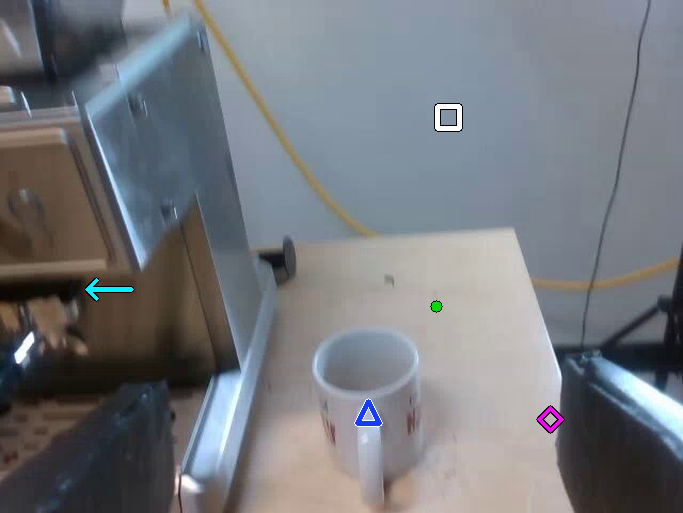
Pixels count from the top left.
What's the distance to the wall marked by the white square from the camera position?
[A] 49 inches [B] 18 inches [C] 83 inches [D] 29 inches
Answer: [A]
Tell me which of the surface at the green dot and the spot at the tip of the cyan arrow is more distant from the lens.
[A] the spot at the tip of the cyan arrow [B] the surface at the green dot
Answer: [B]
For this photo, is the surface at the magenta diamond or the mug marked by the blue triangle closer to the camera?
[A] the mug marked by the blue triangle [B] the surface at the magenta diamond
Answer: [A]
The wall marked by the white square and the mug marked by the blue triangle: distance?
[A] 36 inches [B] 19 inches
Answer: [A]
